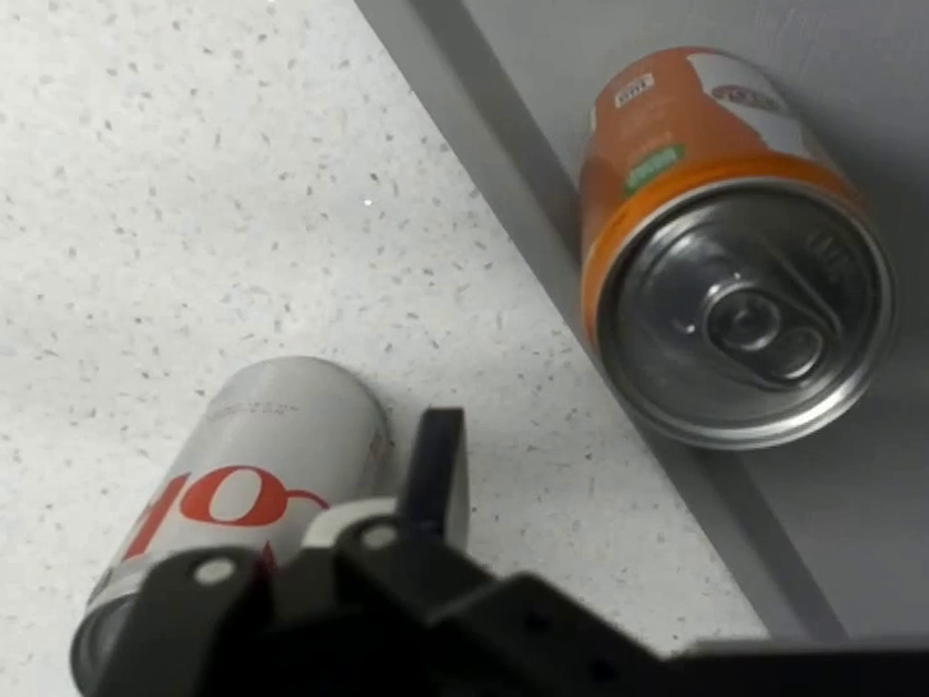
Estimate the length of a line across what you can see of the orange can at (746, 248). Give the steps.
Real size: about 5.2 cm
Opposite edges: (581, 250), (880, 247)
Size in the image = sqrt((880 - 581)^2 + (250 - 247)^2) = 299 px
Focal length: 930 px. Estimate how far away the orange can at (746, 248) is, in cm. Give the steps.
Distance from the camera = focal length * real size / size in the image = 930 * 5.2 / 299 = 16.2 cm
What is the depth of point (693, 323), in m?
0.166
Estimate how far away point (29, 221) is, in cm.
27.3
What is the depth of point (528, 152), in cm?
25.0
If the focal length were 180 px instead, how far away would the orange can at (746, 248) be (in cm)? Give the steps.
Distance from the camera = focal length * real size / size in the image = 180 * 5.2 / 299 = 3.1 cm
